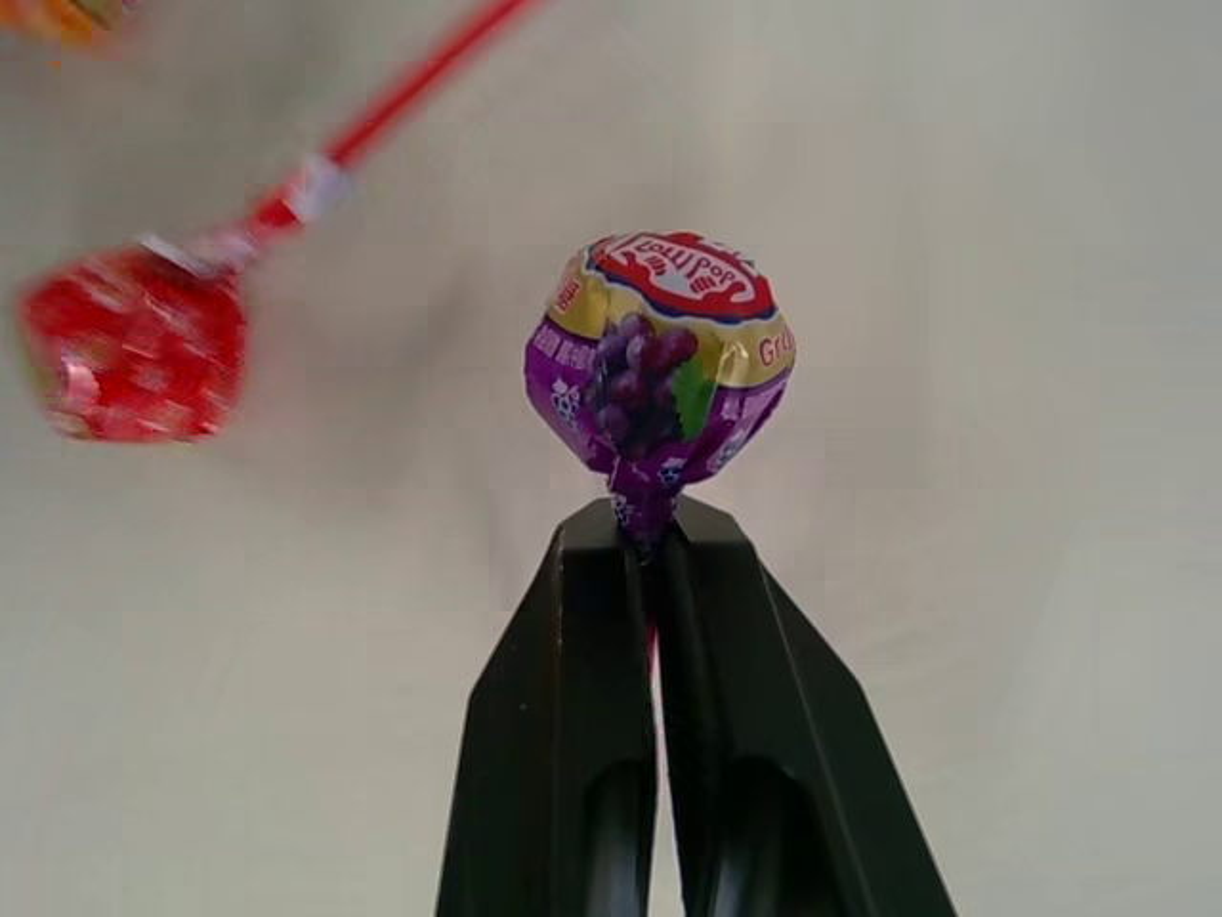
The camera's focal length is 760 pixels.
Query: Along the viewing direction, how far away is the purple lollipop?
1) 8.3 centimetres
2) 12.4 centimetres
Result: 1
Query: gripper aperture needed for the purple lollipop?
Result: 2.9 centimetres
